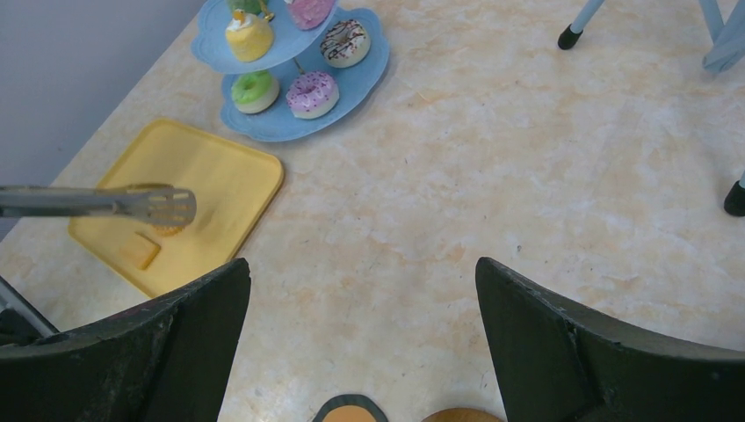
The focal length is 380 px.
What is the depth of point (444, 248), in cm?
37.1
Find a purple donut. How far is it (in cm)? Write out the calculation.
Position in the image: (311, 88)
Endpoints: (287, 103), (332, 78)
Size in the image = √((332 - 287)² + (103 - 78)²) = 51 px
Physical size ≈ 6.7 cm
Distance = focal length × physical size / size in the image = 380 × 6.7 / 51 = 49.9 cm
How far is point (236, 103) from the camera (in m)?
0.536
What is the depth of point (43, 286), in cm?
52.3
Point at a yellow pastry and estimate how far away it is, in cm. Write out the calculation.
Position in the image: (249, 34)
Endpoints: (227, 29), (270, 47)
Size in the image = √((270 - 227)² + (47 - 29)²) = 47 px
Physical size ≈ 5.1 cm
Distance = focal length × physical size / size in the image = 380 × 5.1 / 47 = 41.2 cm
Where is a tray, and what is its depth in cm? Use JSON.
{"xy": [177, 156], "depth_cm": 56.1}
